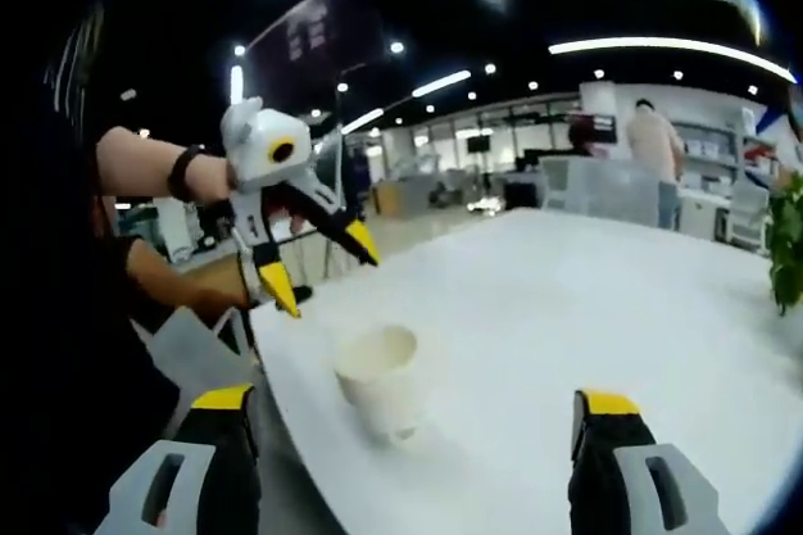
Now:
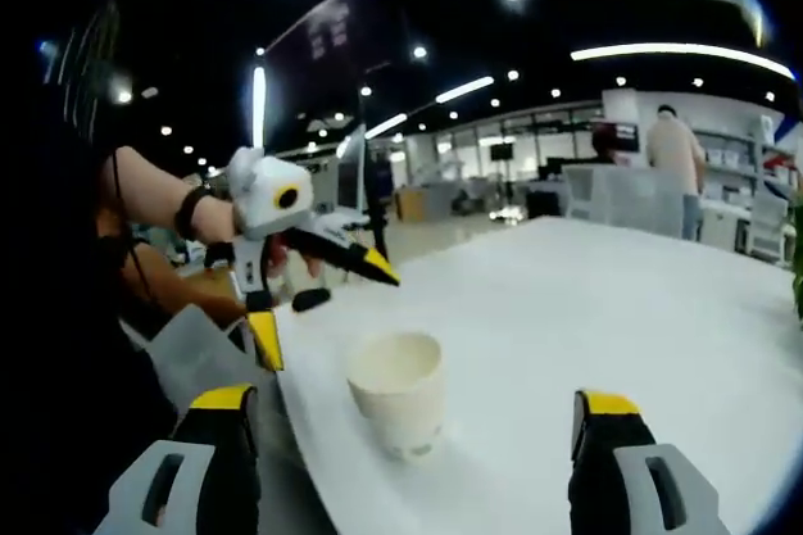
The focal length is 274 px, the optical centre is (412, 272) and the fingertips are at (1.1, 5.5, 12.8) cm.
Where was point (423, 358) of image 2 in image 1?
[405, 349]
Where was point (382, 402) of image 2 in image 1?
[368, 390]
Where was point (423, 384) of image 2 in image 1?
[407, 372]
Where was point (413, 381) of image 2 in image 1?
[396, 370]
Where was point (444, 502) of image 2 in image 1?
[431, 482]
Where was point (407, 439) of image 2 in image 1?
[392, 424]
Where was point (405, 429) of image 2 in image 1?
[391, 415]
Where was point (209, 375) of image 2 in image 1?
[204, 374]
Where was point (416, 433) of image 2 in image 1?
[401, 418]
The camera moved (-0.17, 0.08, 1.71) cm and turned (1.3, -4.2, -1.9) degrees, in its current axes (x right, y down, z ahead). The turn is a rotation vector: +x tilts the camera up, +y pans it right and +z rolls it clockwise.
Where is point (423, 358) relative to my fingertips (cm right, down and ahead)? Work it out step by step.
Match in image 1: (405, 349)
Lens distortion: small
With the camera's turn undone = (405, 349) rotated by (-1.3, 4.2, 1.9) degrees = (422, 356)
Disparity in y = 356 - 358 = -2 px, too small to triangulate
Depth by eye: about 20.4 cm
Right of the camera: about 0.9 cm
Down from the camera: about 6.6 cm
Offset = (right, down, depth) - fingertips = (0.9, 6.6, 20.4) - (1.1, 5.5, 12.8) = (-0.2, 1.1, 7.6) cm
Between the fingers? no
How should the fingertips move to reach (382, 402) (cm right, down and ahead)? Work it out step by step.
Match in image 1: (368, 390)
Lens distortion: small
With the camera's turn undone = (368, 390) rotated by (-1.3, 4.2, 1.9) degrees = (384, 395)
Disparity in y = 395 - 402 = -7 px, too small to triangulate
Depth by eye: about 16.6 cm
Right of the camera: about -2.0 cm
Down from the camera: about 8.6 cm
Offset = (right, down, depth) - fingertips = (-2.0, 8.6, 16.6) - (1.1, 5.5, 12.8) = (-3.1, 3.1, 3.8) cm
Between the fingers? no
